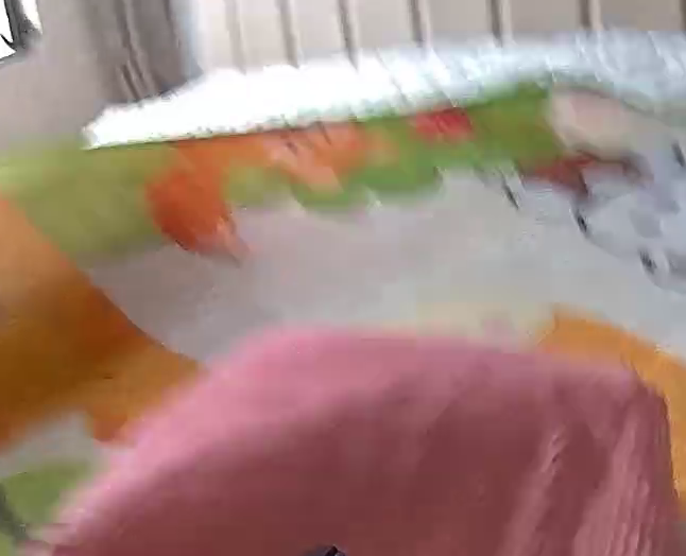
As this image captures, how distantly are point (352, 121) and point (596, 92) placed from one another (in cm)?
20.3

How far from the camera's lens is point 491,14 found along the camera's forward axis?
1470mm

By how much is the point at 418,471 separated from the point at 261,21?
6.708 ft

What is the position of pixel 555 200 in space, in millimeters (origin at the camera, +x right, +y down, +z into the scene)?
(135, -52, 500)

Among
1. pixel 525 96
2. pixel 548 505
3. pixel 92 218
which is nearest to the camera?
pixel 548 505

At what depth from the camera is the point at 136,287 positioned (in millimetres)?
456

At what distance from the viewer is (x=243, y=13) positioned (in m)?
2.133

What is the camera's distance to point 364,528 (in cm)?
19.6

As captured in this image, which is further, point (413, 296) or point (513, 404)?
point (413, 296)

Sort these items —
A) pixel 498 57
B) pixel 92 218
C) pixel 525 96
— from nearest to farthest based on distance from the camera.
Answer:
pixel 92 218 → pixel 525 96 → pixel 498 57

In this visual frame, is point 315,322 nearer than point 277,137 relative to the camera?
Yes

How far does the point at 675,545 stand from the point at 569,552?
0.027m

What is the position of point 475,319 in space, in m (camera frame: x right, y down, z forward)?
(0.066, 0.021, 0.397)

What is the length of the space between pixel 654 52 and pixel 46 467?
977mm

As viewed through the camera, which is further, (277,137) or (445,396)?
(277,137)

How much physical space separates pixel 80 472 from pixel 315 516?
0.195m

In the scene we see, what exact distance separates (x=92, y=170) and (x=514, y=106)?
32.4 cm

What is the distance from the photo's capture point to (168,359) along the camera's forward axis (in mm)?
414

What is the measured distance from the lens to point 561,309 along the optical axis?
0.388 m

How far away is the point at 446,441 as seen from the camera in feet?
0.683

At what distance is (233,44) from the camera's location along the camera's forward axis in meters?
2.212

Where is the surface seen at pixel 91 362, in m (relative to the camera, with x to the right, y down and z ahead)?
(-0.136, 0.041, 0.414)

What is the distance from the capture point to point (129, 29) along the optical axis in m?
2.655
